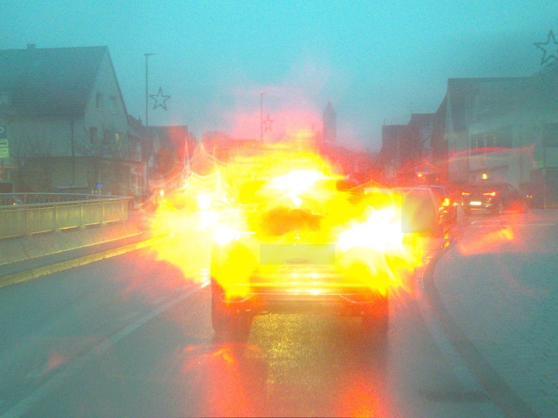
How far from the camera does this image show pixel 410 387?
30.4 ft

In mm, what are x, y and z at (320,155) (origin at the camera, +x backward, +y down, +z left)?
(-11340, -507, -391)

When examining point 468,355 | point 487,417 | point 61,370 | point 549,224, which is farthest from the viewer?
point 549,224

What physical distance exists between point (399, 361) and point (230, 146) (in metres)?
2.53

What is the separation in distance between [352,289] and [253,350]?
43.2 inches

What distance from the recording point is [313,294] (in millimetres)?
11236

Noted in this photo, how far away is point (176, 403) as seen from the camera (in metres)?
8.43

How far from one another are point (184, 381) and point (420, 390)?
71.6 inches

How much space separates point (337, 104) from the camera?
11178 mm

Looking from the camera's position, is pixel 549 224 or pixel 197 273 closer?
pixel 197 273

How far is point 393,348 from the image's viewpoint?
11.3 meters

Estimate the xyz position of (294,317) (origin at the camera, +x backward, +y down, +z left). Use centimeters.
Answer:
(-1129, 102, -15)

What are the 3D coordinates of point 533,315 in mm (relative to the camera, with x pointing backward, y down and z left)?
(-13972, 1240, -2971)

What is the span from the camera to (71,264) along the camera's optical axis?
22.3 metres

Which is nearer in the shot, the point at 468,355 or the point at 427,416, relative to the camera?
the point at 427,416

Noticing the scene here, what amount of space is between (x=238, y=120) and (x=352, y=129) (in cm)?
107

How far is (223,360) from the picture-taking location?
35.6 feet

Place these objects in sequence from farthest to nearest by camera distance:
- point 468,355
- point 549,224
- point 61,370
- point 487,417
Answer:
1. point 549,224
2. point 468,355
3. point 61,370
4. point 487,417

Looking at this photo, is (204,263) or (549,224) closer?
(204,263)

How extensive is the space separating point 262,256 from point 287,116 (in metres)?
1.33

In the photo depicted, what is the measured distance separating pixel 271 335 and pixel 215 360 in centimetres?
71

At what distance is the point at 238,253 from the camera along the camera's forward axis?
37.4 ft

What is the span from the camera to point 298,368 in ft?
34.5
